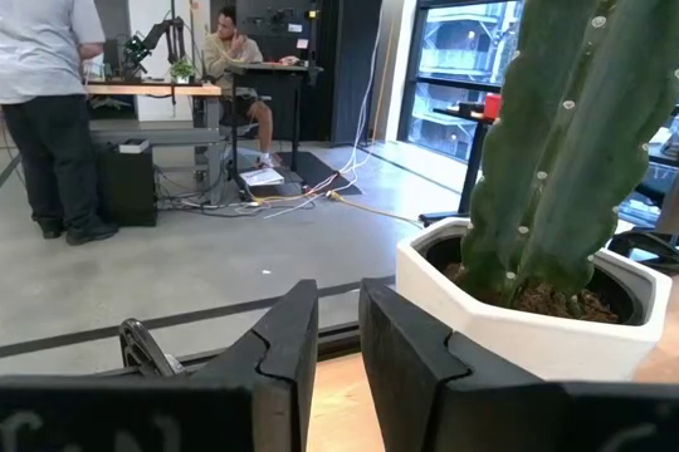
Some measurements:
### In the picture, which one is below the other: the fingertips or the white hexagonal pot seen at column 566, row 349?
the white hexagonal pot seen at column 566, row 349

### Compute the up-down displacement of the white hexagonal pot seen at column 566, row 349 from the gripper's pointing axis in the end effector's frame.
0.056 metres down

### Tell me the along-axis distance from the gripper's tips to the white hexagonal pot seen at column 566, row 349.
0.054 metres

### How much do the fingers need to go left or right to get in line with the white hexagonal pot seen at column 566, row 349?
0.109 metres right

